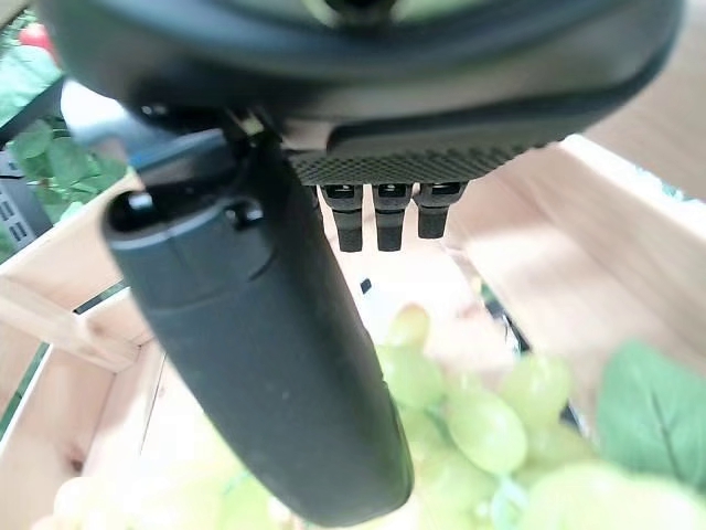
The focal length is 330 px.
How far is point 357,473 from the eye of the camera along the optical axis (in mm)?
86

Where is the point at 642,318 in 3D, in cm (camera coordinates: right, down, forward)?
(14.1, 2.1, 16.1)

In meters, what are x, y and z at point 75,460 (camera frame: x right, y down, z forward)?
(-0.231, 0.156, 0.278)

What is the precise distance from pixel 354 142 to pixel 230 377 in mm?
51

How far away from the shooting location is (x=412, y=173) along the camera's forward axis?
7.7 cm

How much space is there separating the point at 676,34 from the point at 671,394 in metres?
0.14

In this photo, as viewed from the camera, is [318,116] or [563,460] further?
[563,460]

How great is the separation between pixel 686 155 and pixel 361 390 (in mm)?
207

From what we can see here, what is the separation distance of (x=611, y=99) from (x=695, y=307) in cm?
15.4

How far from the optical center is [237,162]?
0.05 m

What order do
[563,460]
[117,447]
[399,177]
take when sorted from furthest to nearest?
[117,447]
[563,460]
[399,177]

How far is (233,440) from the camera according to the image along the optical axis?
0.07 metres

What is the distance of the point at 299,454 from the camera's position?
0.08m

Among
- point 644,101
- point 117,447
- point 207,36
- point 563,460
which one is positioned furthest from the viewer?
point 117,447

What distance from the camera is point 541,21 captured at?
0.137ft

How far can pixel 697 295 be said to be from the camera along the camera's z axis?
0.479 ft

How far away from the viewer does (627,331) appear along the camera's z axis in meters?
0.16

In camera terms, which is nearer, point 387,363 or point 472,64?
point 472,64

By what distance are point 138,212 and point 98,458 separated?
323 millimetres

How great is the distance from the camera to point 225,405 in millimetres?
70

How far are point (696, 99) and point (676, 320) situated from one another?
0.351 ft

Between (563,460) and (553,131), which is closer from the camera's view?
(553,131)

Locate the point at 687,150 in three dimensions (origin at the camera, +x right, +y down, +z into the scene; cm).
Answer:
(16.9, -6.3, 16.4)
